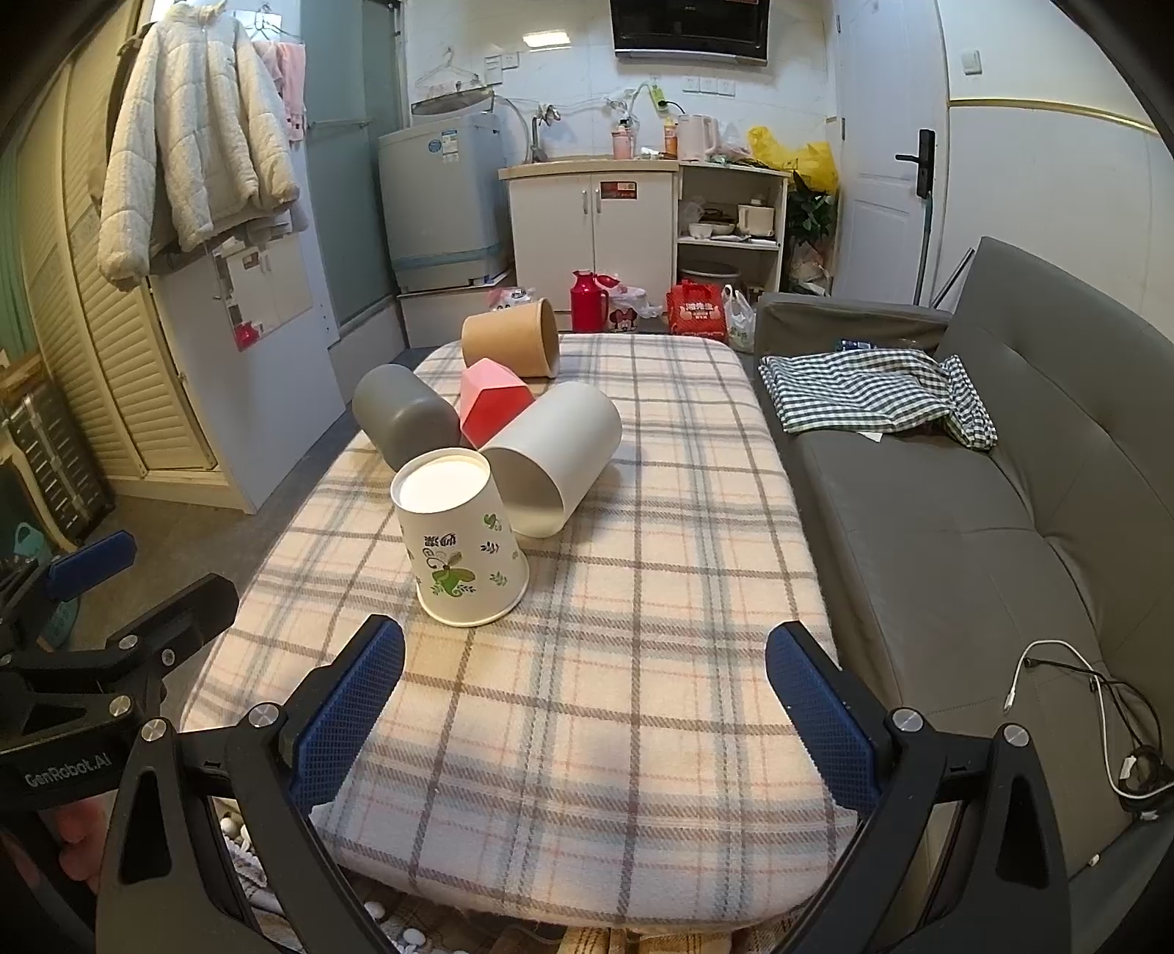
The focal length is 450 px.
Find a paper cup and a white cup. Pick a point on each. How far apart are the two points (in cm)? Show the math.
Paper cup: pixel (461, 540), depth ≈ 21.5 cm
White cup: pixel (558, 456), depth ≈ 26.9 cm
Difference across the image ≈ 6.4 cm
Depth difference = 26.9 − 21.5 = 5.4 cm
Straight-line distance = √(difference across the image² + depth difference²) = √(6.4² + 5.4²) = 8.4 cm
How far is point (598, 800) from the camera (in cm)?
17.0
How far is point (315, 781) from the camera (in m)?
0.059
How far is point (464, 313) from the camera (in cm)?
189.7
